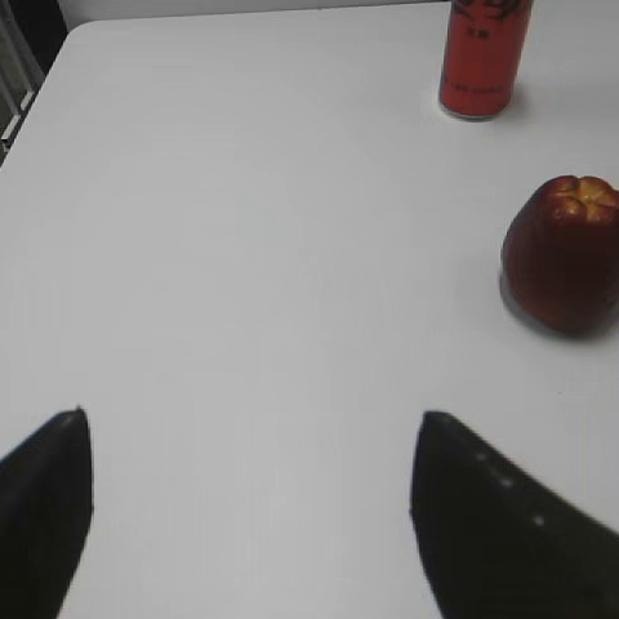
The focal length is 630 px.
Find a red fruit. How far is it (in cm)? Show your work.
Position in the image: (573, 255)
Edge pixels: (542, 329), (604, 182)
Apparent size = sqrt((604 - 542)^2 + (329 - 182)^2) = 160 px
Physical size: about 8.8 cm
Depth = focal length * physical size / apparent size = 630 * 8.8 / 160 = 34.6 cm
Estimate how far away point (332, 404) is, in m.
0.354
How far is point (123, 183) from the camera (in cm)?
48.4
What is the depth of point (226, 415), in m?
0.356
